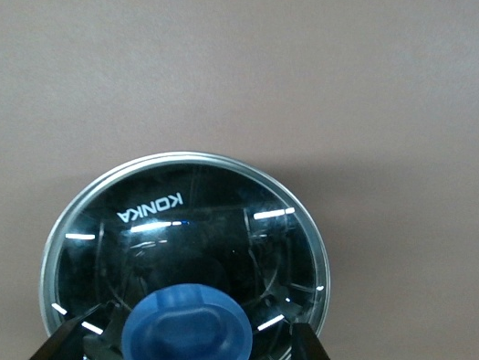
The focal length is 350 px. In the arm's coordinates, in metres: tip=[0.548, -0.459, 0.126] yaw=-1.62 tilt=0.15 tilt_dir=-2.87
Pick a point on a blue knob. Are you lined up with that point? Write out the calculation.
Blue knob: pixel (184, 336)
Spot straight below the gripper: (188, 327)
Error right in the image ≈ -0.003 m
Error up in the image ≈ -0.005 m
Image right, in the arm's axes = (cos(yaw), sin(yaw)) = (cos(-1.62), sin(-1.62)) = (-0.049, -0.999)
Image up, in the arm's axes = (-sin(yaw), cos(yaw)) = (0.999, -0.049)
Move = error right * image right + error up * image up = -0.003 * (-0.049, -0.999) + (-0.005) * (0.999, -0.049) = (-0.005, 0.003) m
Goal = tip + move = (0.548, -0.459) + (-0.005, 0.003) = (0.543, -0.456) m
Length of the move = sqrt((-0.005)^2 + 0.003^2) = 0.006 m
Lined up (within 0.02 m)? 0.006 < 0.02, so yes
